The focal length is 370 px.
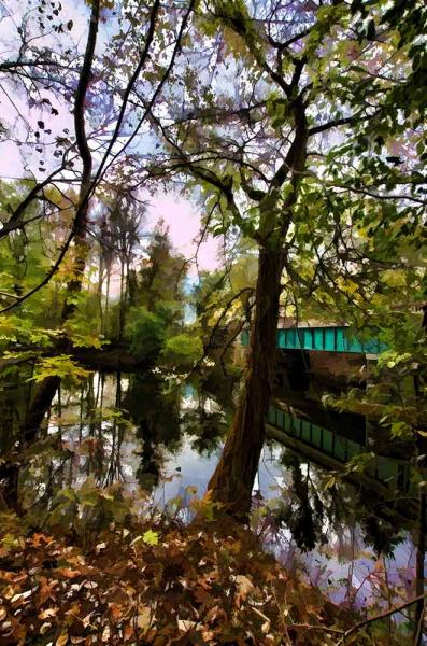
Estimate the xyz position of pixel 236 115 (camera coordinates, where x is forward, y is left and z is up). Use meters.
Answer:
(4.66, -0.29, 2.62)

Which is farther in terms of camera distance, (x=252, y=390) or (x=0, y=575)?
(x=252, y=390)

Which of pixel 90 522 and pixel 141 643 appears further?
pixel 90 522

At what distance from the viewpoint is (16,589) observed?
217 centimetres

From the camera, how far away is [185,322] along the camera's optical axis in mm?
20953

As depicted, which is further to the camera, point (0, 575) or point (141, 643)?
point (0, 575)

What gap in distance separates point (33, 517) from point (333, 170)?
3771 millimetres

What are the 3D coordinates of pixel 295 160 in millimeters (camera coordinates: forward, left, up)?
(3834, -851, 1684)

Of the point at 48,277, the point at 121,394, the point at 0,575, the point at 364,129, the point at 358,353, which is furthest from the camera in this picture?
the point at 121,394

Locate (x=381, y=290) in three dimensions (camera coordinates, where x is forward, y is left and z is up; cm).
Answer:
(352, -160, 31)

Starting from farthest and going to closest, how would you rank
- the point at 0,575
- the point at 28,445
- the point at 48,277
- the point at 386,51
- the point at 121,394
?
the point at 121,394 → the point at 28,445 → the point at 386,51 → the point at 0,575 → the point at 48,277

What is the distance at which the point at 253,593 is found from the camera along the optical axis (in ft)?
7.40

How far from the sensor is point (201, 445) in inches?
397

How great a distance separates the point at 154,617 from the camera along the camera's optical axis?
2.01 meters

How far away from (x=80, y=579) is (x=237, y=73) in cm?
522

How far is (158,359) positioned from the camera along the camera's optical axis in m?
18.5

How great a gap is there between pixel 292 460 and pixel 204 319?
5.28 metres

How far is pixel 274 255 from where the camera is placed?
3.86 m

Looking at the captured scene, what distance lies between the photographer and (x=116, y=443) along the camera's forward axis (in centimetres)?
913

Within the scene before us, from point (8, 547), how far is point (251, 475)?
90.3 inches

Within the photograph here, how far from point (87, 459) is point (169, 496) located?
1.57 m

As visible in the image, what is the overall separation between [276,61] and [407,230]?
329cm

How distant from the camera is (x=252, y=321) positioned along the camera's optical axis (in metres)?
4.47
